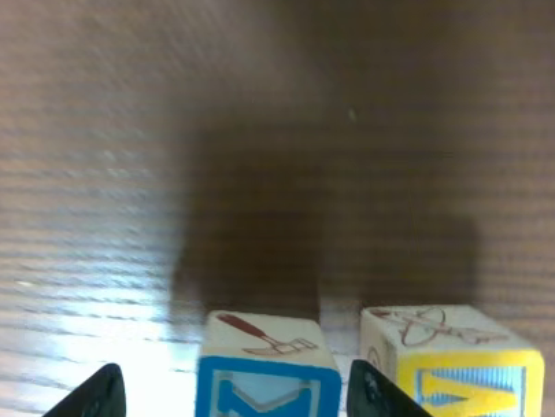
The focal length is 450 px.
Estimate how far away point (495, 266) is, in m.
0.117
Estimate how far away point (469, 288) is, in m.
0.118
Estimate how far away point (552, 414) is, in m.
0.121
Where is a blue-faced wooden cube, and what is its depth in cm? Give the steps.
Pixel: (267, 379)
Edge pixels: (198, 392), (337, 403)
Apparent size = sqrt((337 - 198)**2 + (403 - 392)**2) = 139 px
Real size ~ 2.9 cm
Distance from the camera = focal length * real size / apparent size = 450 * 2.9 / 139 = 9.4 cm
